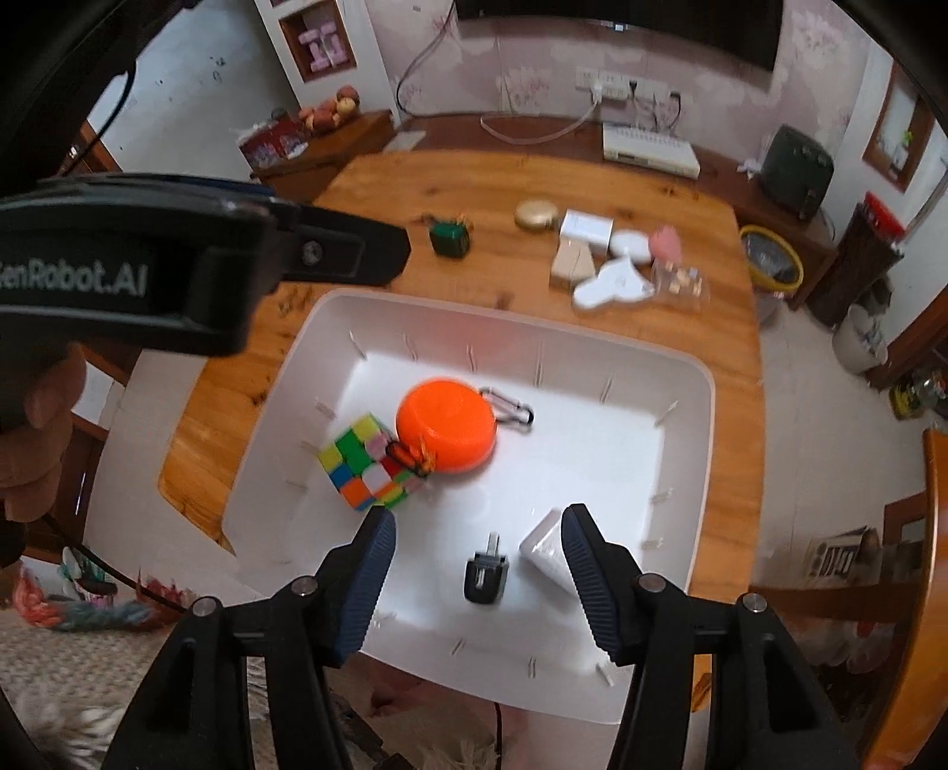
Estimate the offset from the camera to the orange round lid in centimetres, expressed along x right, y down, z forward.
-2.6, 0.0, 25.8
